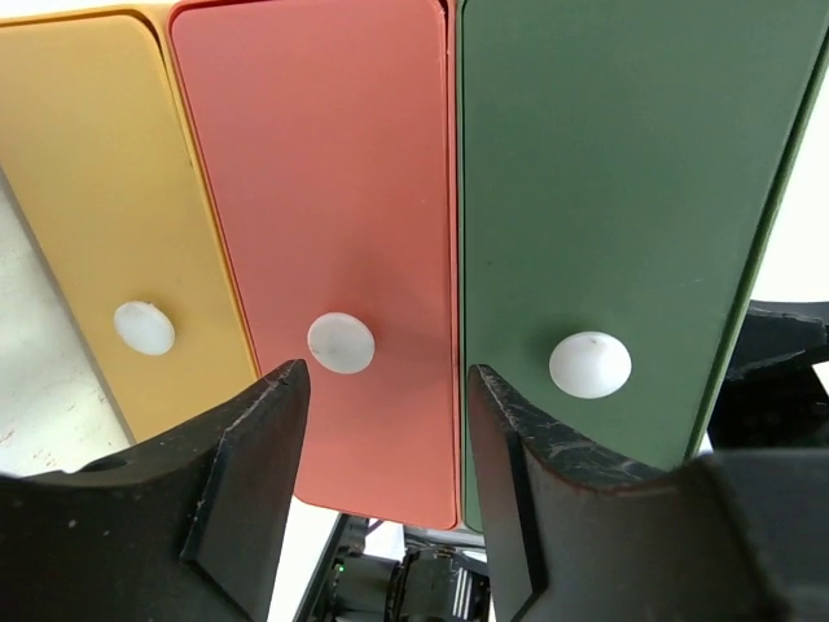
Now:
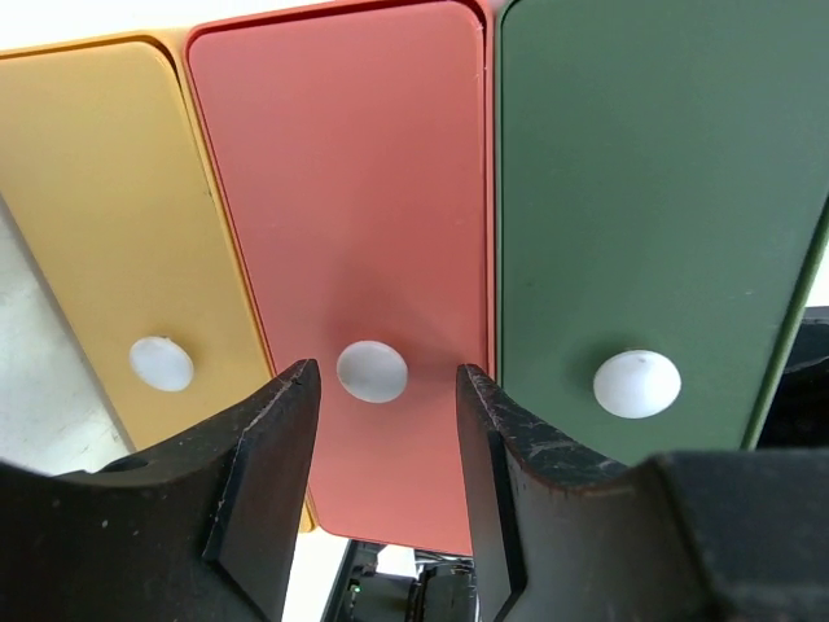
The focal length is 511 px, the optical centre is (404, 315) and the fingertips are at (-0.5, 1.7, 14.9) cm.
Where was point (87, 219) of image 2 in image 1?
[77, 186]
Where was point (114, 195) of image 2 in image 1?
[102, 163]
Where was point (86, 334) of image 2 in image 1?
[75, 297]
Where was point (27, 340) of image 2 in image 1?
[18, 298]
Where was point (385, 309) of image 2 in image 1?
[353, 282]
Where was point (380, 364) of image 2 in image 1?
[348, 335]
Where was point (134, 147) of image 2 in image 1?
[120, 117]
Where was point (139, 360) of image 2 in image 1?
[123, 324]
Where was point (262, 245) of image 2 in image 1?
[239, 216]
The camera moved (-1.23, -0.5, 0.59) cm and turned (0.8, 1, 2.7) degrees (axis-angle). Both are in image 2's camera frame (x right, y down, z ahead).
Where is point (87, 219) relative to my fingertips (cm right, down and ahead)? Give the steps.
Same point in image 1: (77, 186)
Lens distortion: small
Corrected for the turn = (77, 186) rotated by (-0.8, -1, -2.7) degrees = (60, 208)
Disparity in x = 60 − 87 = -27 px
Pixels from centre = 60 − 404 = -344 px
Depth = (focal length × move right − pixels from centre × move ahead) / disparity = (511 × (-1.23) − (-344) × 0.59) / (-27) = (-628.53 − (-202.96)) / (-27) = -425.57 / (-27) = 15.8 cm
Right of the camera ≈ -10.0 cm
Down from the camera ≈ -3.0 cm
From the fingertips = (right, down, depth) − fingertips = (-10.0, -3.0, 15.8) − (-0.5, 1.7, 14.9) = (-9.5, -4.7, 0.9) cm
Between the fingers? no
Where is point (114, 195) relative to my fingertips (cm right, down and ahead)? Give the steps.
Same point in image 1: (102, 163)
Lens distortion: small
Corrected for the turn = (102, 163) rotated by (-0.8, -1, -2.7) degrees = (84, 184)
Disparity in x = 84 − 114 = -30 px
Pixels from centre = 84 − 404 = -320 px
Depth = (focal length × move right − pixels from centre × move ahead) / disparity = (511 × (-1.23) − (-320) × 0.59) / (-30) = (-628.53 − (-188.8)) / (-30) = -439.73 / (-30) = 14.7 cm
Right of the camera ≈ -8.5 cm
Down from the camera ≈ -3.5 cm
From the fingertips = (right, down, depth) − fingertips = (-8.5, -3.5, 14.7) − (-0.5, 1.7, 14.9) = (-8.0, -5.2, -0.2) cm
Between the fingers? no
